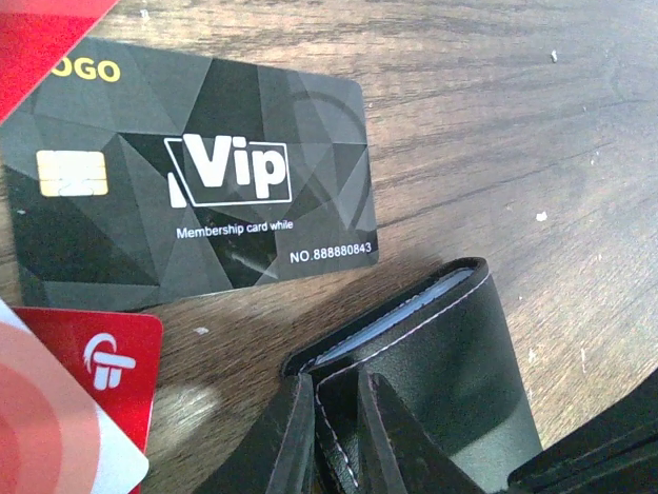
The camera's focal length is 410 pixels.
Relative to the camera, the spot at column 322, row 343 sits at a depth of 4.2 inches.
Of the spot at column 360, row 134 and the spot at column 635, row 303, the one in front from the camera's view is the spot at column 360, row 134.
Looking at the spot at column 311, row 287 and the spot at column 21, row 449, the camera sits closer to the spot at column 21, row 449.
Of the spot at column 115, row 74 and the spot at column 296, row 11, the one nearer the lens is the spot at column 115, row 74.
